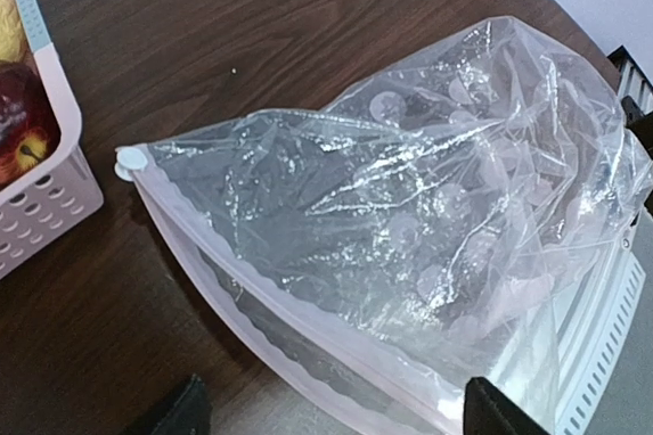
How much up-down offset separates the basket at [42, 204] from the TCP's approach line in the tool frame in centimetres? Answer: Up by 2.6 cm.
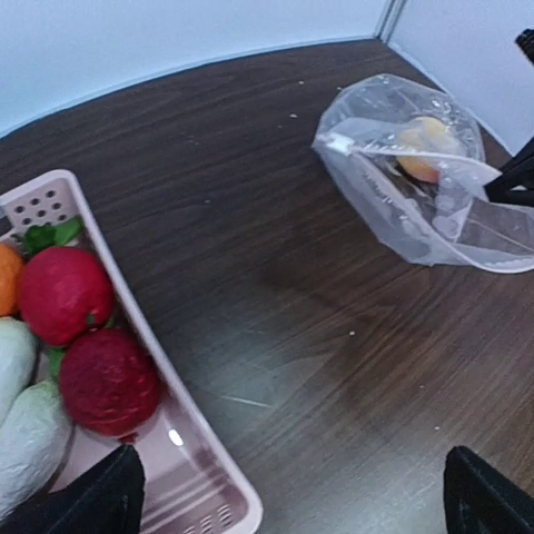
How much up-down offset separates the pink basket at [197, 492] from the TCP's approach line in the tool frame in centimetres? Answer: Down by 15.9 cm.
